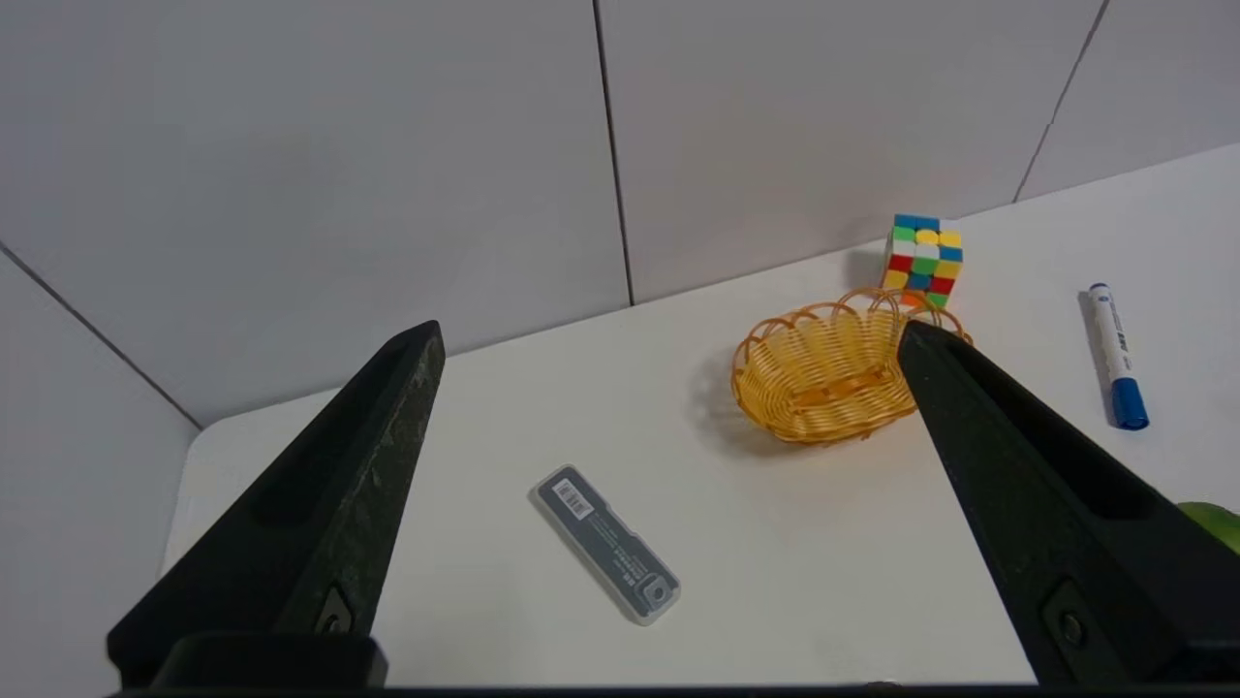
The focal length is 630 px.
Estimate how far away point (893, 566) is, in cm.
41.0
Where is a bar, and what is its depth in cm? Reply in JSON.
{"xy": [603, 543], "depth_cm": 42.4}
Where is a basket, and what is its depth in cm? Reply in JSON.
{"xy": [823, 372], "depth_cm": 47.6}
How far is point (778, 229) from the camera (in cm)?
56.6
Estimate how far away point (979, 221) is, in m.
0.611
